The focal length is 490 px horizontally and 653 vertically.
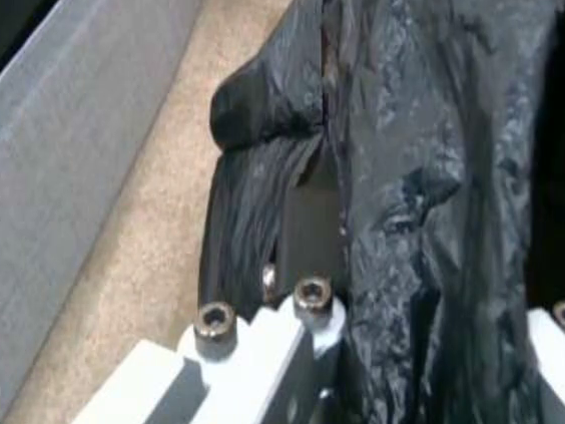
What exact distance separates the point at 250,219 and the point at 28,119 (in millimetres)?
428

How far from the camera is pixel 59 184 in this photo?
54.1cm

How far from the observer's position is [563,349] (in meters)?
0.08

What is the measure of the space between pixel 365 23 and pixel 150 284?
1.674 feet

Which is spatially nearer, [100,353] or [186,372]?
[186,372]

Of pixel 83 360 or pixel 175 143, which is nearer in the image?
pixel 83 360

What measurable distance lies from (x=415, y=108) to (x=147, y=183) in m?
0.60

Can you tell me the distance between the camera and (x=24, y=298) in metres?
0.51

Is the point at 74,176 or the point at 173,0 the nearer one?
the point at 74,176

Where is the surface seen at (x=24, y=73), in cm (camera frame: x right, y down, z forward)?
(-25.8, -10.4, 50.2)

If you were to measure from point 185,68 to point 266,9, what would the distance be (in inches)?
6.62

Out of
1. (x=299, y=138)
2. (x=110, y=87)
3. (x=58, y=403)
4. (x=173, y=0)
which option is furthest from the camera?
(x=173, y=0)

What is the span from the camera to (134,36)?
650 mm

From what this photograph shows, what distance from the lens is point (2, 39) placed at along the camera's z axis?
492 mm

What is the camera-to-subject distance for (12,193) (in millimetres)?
483

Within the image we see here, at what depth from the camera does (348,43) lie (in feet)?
0.37

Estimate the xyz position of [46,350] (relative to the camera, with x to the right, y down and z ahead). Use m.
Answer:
(-0.253, 0.111, 0.549)

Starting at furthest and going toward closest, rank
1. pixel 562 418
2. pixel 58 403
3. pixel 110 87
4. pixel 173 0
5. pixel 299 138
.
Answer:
1. pixel 173 0
2. pixel 110 87
3. pixel 58 403
4. pixel 299 138
5. pixel 562 418

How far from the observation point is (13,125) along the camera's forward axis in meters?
0.48

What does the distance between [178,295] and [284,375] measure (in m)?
0.50

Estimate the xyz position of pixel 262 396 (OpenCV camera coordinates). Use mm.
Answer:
(-3, 22, 79)

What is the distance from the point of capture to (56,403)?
1.704 feet

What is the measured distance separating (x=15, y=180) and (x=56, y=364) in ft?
0.51
